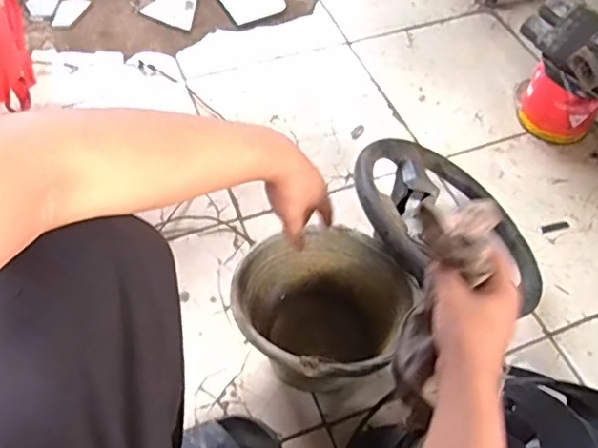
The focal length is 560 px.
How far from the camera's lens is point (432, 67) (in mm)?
1257

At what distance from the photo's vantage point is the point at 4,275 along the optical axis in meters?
0.373

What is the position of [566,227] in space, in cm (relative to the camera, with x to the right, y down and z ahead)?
(48.8, 0.6, 102.9)

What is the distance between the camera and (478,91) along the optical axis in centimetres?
121.5

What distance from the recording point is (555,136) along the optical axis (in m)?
1.130

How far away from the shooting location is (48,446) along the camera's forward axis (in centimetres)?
38.6

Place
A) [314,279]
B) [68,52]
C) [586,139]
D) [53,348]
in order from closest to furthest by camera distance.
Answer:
[53,348] → [314,279] → [586,139] → [68,52]

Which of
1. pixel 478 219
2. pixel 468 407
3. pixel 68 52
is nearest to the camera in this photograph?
pixel 468 407

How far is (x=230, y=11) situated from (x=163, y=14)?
0.157 m

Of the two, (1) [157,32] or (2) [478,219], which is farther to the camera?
(1) [157,32]

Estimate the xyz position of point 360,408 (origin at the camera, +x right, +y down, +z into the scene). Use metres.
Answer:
(0.091, 0.274, 0.837)

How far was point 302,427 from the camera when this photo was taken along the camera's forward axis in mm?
821

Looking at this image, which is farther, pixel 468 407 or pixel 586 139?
pixel 586 139

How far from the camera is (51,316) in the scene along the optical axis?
1.265 ft

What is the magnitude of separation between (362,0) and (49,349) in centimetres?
121.3

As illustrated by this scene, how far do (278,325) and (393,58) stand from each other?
0.699 metres

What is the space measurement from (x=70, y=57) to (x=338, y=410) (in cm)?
95.3

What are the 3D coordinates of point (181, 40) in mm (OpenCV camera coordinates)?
(-270, -422, 1295)

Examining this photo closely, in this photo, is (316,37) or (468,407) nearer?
(468,407)

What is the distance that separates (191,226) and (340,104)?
419 millimetres

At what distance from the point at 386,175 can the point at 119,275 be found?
28.76 inches

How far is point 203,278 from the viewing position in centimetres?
96.0

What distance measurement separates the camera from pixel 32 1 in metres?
1.350
